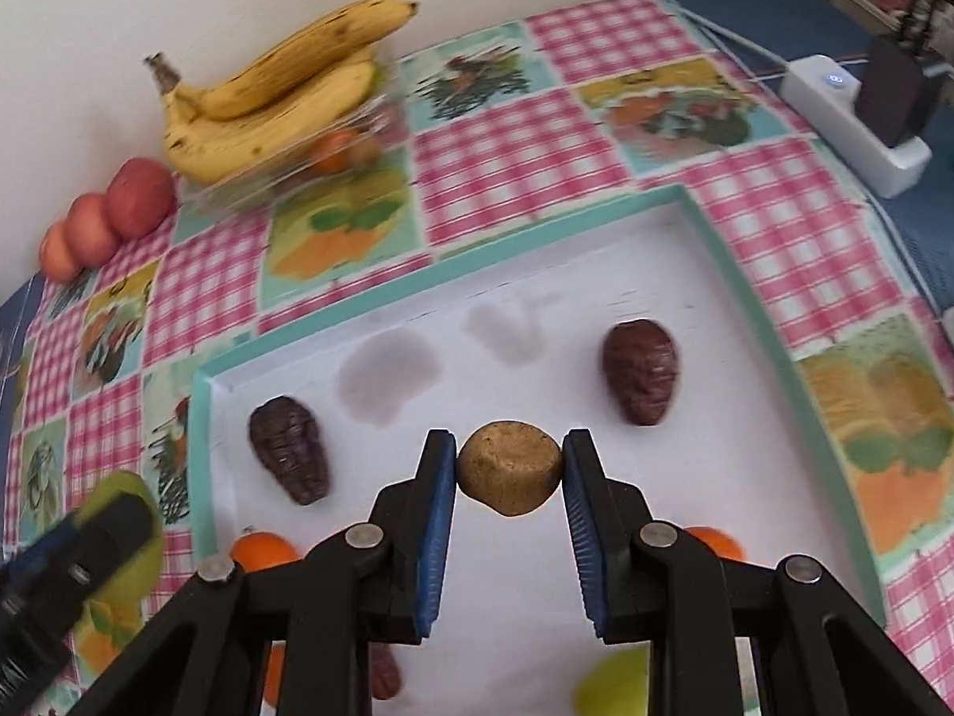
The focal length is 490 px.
Can I get the width of the small round brownish fruit located at (509, 467) in centimeters? Just the number.
Answer:
2.6
If I drew a straight line from the yellow-green fruit located at (613, 698) to the small round brownish fruit located at (509, 467), how long would it be in centimeters? Just the number.
Answer:
10.4
What is the distance between the camera and the yellow-green fruit located at (613, 698) in centimeters? Just the number.
Answer:
12.8
